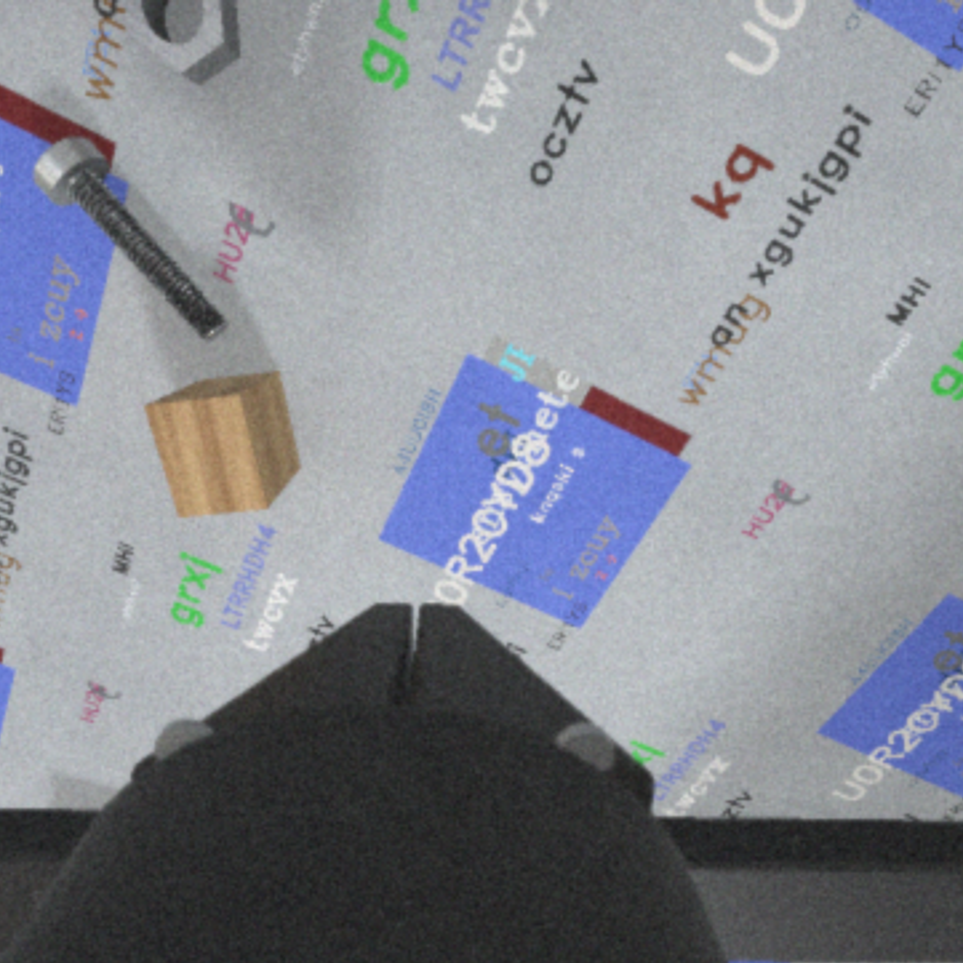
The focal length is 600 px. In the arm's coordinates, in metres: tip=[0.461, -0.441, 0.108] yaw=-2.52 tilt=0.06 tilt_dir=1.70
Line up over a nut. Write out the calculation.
Nut: at (201, 52)
Spot straight below the gripper: (437, 490)
Error right in the image ≈ -0.048 m
Error up in the image ≈ 0.097 m
Image right, in the arm's axes = (cos(yaw), sin(yaw)) = (cos(-2.52), sin(-2.52)) = (-0.813, -0.582)
Image up, in the arm's axes = (-sin(yaw), cos(yaw)) = (0.582, -0.813)
Move = error right × image right + error up × image up = -0.048 × (-0.813, -0.582) + 0.097 × (0.582, -0.813) = (0.095, -0.051) m
Target = tip + move = (0.461, -0.441) + (0.095, -0.051) = (0.556, -0.492) m
Length of the move = √(0.095² + (-0.051)²) = 0.108 m
Lined up before the move (within 0.02 m)? 0.108 ≥ 0.02, so no
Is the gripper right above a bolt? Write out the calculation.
Bolt: at (81, 182)
Spot straight below the gripper: (437, 490)
Error right in the image ≈ -0.077 m
Error up in the image ≈ 0.074 m
Image right, in the arm's axes = (cos(yaw), sin(yaw)) = (cos(-2.52), sin(-2.52)) = (-0.813, -0.582)
Image up, in the arm's axes = (-sin(yaw), cos(yaw)) = (0.582, -0.813)
Move = error right × image right + error up × image up = -0.077 × (-0.813, -0.582) + 0.074 × (0.582, -0.813) = (0.106, -0.015) m
Target = tip + move = (0.461, -0.441) + (0.106, -0.015) = (0.567, -0.456) m
Length of the move = √(0.106² + (-0.015)²) = 0.107 m
Lined up (within 0.02 m)? 0.107 ≥ 0.02, so no
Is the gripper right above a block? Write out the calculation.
Block: at (225, 444)
Spot straight below the gripper: (437, 490)
Error right in the image ≈ -0.046 m
Error up in the image ≈ 0.021 m
Image right, in the arm's axes = (cos(yaw), sin(yaw)) = (cos(-2.52), sin(-2.52)) = (-0.813, -0.582)
Image up, in the arm's axes = (-sin(yaw), cos(yaw)) = (0.582, -0.813)
Move = error right × image right + error up × image up = -0.046 × (-0.813, -0.582) + 0.021 × (0.582, -0.813) = (0.050, 0.010) m
Target = tip + move = (0.461, -0.441) + (0.050, 0.010) = (0.511, -0.431) m
Length of the move = √(0.050² + 0.010²) = 0.051 m
Lined up (within 0.02 m)? 0.051 ≥ 0.02, so no
